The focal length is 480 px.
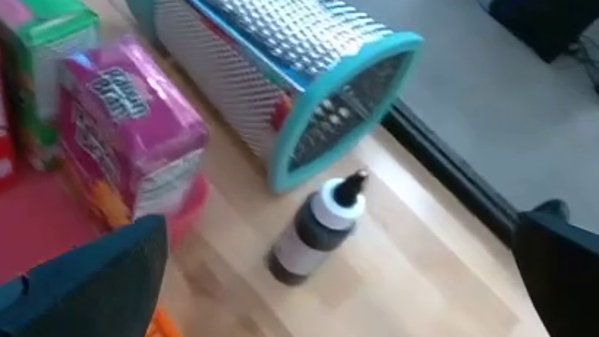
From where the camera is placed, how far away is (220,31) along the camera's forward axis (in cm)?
33.6

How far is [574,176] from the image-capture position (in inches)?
80.66

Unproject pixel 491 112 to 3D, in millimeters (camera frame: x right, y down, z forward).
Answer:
(855, -252, 2094)

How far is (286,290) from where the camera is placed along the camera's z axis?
1.104 feet

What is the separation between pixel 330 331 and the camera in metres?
0.330

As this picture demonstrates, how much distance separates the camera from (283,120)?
1.019ft

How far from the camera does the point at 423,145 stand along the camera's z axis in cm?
45.0

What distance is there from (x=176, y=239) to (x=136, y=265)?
0.234 metres

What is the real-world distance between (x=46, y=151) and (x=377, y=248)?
0.248 metres

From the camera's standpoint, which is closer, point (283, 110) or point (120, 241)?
point (120, 241)

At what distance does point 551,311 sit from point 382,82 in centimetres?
32.5

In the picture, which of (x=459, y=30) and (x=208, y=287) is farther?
(x=459, y=30)

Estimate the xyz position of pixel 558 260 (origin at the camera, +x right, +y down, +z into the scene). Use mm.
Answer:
(50, 18, 92)

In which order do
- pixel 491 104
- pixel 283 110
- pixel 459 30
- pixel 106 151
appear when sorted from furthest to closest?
pixel 459 30
pixel 491 104
pixel 283 110
pixel 106 151

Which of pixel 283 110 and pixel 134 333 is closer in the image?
pixel 134 333

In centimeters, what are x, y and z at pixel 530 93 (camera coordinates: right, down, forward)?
(114.1, -37.2, 230.5)

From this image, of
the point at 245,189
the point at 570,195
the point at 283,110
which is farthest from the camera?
the point at 570,195

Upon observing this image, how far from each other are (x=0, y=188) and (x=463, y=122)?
6.255 feet

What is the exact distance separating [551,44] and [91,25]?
2.720 m

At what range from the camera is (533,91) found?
7.580 feet

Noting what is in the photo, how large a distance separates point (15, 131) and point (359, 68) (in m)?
0.223

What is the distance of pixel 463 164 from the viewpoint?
0.450 m

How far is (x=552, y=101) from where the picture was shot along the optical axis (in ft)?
7.626
